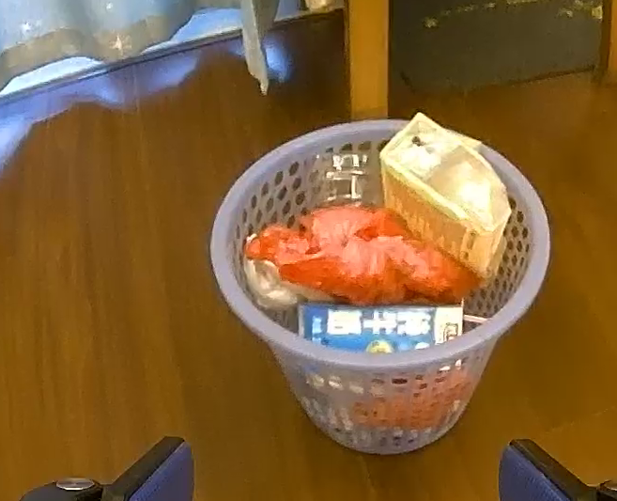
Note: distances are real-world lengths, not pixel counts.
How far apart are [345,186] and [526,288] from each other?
7.40 inches

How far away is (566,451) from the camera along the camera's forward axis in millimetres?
579

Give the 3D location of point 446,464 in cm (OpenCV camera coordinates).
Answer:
(11.9, 18.6, 58.6)

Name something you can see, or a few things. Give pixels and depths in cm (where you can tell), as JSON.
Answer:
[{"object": "blue carton", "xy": [382, 329], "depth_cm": 50.5}, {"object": "lavender mesh waste basket", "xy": [396, 399]}, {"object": "crumpled red plastic bag", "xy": [368, 254], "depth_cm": 47.8}, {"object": "beige packet", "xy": [443, 193], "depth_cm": 46.6}]

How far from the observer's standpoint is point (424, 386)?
480mm

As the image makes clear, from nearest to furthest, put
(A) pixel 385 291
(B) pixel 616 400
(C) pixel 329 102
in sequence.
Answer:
(A) pixel 385 291, (B) pixel 616 400, (C) pixel 329 102

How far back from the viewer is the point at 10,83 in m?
1.081

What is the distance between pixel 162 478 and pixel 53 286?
0.725 m

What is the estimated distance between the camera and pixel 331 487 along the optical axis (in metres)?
0.584

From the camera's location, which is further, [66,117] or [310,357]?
[66,117]

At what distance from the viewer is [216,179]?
87.0cm

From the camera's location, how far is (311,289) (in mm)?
489

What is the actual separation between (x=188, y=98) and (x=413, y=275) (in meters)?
0.616

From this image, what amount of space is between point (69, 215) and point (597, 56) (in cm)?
79.0

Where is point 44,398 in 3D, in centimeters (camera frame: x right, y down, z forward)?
(-27.2, 14.8, 67.8)

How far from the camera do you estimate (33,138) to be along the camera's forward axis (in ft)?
3.231

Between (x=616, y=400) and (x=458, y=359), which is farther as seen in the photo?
(x=616, y=400)

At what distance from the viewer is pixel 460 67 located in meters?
0.983
